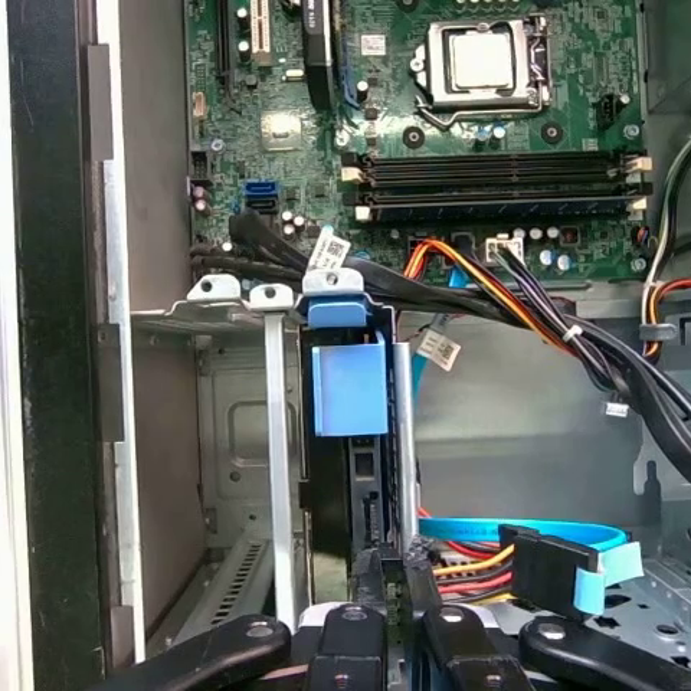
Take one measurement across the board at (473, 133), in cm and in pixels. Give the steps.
Real size ≈ 24.3 cm
Endpoints: (190, 133), (641, 133)
Apparent size = 641 - 190 = 451 px
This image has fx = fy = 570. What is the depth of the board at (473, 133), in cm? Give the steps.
Distance from the camera = focal length * real size / apparent size = 570 * 24.3 / 451 = 30.7 cm
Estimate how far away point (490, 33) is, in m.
0.30
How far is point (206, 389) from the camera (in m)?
0.32
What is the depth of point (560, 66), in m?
0.31
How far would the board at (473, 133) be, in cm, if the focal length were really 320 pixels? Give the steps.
Distance from the camera = focal length * real size / apparent size = 320 * 24.3 / 451 = 17.2 cm
